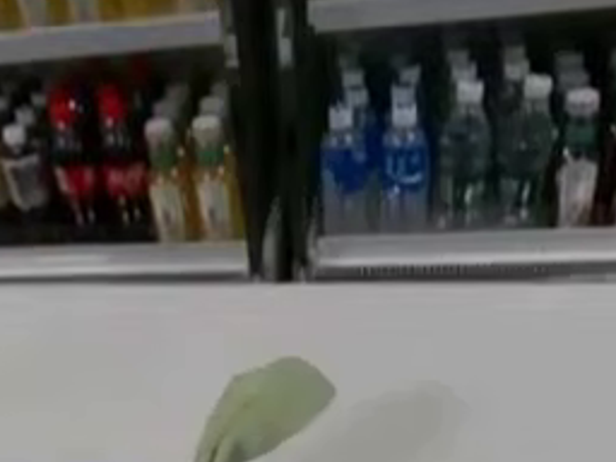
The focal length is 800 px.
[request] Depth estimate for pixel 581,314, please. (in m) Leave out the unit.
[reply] 0.350
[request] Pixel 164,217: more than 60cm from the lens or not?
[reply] yes
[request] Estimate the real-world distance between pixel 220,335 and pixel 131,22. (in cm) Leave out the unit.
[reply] 77.8
